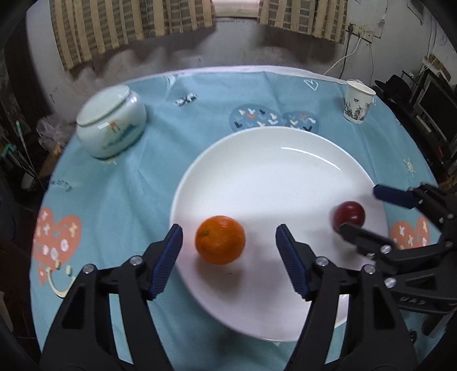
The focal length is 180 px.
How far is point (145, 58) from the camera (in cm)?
68.3
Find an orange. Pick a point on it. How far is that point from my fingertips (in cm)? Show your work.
Where the fingertips would meet: at (228, 226), depth: about 13.1 cm
Orange: at (220, 240), depth: about 14.1 cm
Forward = object depth - fingertip depth = 14.1 - 13.1 = 1.0 cm
Right of the fingertips: about -0.7 cm
Down from the fingertips: about 1.5 cm
Straight-line distance = sqrt(forward^2 + right^2 + down^2) = sqrt(1.0^2 + (-0.7)^2 + 1.5^2) = 1.9 cm
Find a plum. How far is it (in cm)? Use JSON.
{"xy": [349, 213], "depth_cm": 15.6}
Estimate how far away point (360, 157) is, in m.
0.244
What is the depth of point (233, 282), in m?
0.151
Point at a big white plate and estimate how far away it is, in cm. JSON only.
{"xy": [274, 160], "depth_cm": 22.7}
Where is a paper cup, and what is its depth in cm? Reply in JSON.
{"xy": [358, 101], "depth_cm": 25.9}
